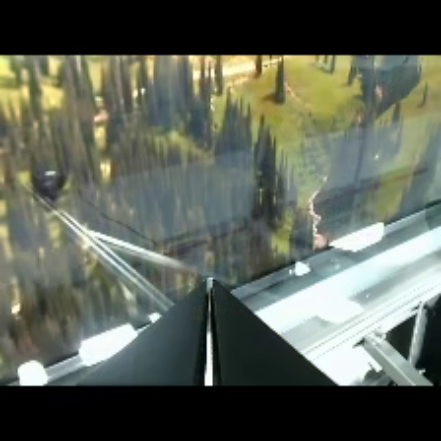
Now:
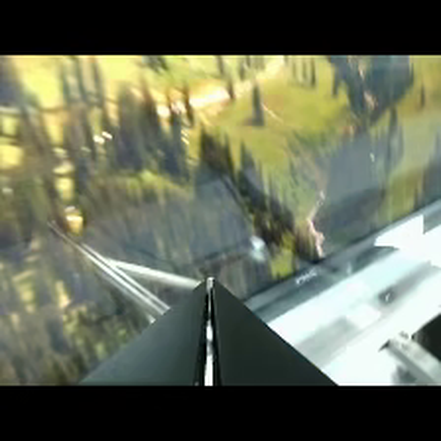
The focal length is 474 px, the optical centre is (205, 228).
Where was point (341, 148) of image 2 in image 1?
[347, 136]
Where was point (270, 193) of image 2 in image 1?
[280, 170]
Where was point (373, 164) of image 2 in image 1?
[372, 155]
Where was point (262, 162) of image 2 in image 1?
[277, 139]
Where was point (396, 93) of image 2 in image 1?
[402, 90]
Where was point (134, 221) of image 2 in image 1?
[157, 179]
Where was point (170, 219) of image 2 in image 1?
[189, 182]
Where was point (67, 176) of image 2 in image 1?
[102, 125]
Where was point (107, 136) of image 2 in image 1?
[143, 92]
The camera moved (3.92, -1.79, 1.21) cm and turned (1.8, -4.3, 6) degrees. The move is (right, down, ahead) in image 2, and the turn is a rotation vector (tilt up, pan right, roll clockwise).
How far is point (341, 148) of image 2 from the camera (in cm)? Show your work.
Same point in image 1: (347, 136)
Lens distortion: small
Corrected for the turn = (347, 136) rotated by (-1.8, 4.3, -6) degrees = (376, 133)
Shift in x = 376 - 341 = 35 px
Pixels from centre = 376 - 205 = 171 px
Depth = (focal length * move right - pixels from centre * move ahead) / shift = (474 * 3.92 - 171 * 1.21) / 35 = (1858.08 - 206.91) / 35 = 1651.17 / 35 = 47.2 cm
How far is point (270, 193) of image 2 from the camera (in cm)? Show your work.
Same point in image 1: (280, 170)
Lens distortion: small
Corrected for the turn = (280, 170) rotated by (-1.8, 4.3, -6) degrees = (311, 175)
Shift in x = 311 - 270 = 41 px
Pixels from centre = 311 - 205 = 106 px
Depth = (focal length * move right - pixels from centre * move ahead) / shift = (474 * 3.92 - 106 * 1.21) / 41 = (1858.08 - 128.26) / 41 = 1729.82 / 41 = 42.2 cm
